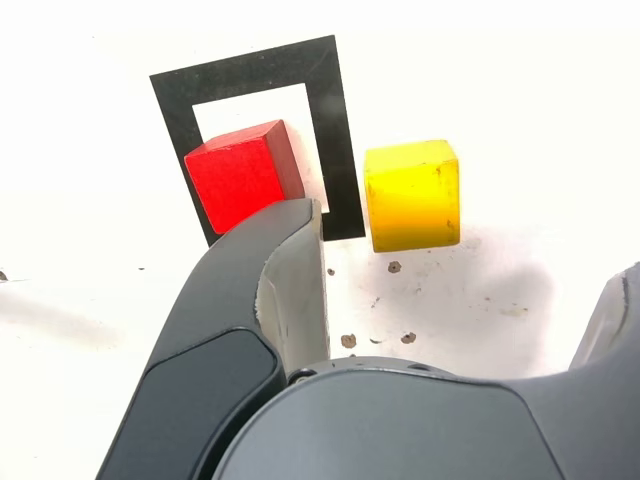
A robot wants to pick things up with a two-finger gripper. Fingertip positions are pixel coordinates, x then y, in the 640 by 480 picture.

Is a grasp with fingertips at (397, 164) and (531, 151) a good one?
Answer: No

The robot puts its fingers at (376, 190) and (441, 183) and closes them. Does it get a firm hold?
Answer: No

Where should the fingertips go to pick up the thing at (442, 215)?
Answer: [[347, 195], [472, 178]]

